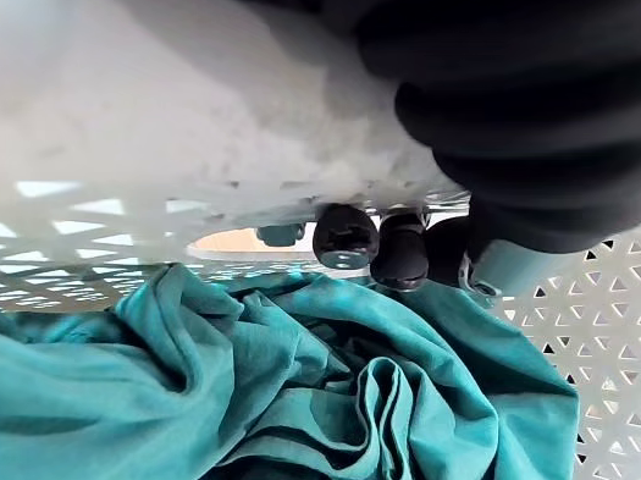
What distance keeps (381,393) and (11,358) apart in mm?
106

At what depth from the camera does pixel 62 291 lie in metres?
0.127

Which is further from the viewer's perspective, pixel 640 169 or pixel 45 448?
pixel 45 448

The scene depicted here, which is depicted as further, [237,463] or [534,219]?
[237,463]

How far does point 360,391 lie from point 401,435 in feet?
0.065

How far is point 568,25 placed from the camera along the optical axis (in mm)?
39

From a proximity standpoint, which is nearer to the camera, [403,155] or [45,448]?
[403,155]

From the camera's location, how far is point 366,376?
0.130 m

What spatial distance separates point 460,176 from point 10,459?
0.417ft

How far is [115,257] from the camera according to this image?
0.112 meters

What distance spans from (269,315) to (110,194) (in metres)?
0.079

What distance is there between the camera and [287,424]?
122mm

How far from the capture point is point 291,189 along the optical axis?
0.081m

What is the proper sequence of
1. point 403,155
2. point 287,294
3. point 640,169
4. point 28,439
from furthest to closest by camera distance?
point 287,294, point 28,439, point 403,155, point 640,169

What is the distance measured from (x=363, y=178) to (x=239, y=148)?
0.028 m

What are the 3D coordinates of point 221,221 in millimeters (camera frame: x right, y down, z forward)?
(-25, -4, 96)

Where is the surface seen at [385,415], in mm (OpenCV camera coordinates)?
(22, 61, 124)

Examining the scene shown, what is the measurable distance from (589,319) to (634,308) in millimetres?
18

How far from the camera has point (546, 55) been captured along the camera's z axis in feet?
0.138

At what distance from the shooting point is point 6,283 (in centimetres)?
12.0

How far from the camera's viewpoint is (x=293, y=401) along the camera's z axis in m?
0.127

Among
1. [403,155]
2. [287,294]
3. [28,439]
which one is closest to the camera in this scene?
[403,155]

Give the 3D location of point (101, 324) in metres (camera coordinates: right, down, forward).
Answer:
(-0.072, 0.028, 0.129)
